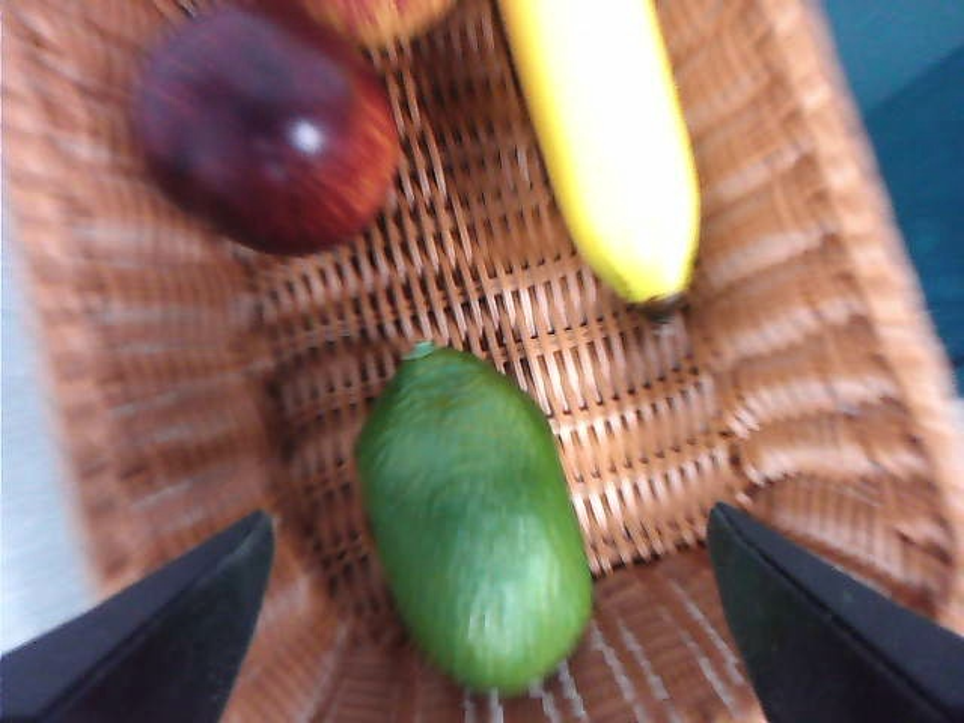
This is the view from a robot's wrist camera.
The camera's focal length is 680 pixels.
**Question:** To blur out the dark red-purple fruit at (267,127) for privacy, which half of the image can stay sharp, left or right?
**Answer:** right

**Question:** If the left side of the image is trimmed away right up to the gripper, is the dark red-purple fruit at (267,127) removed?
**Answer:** yes

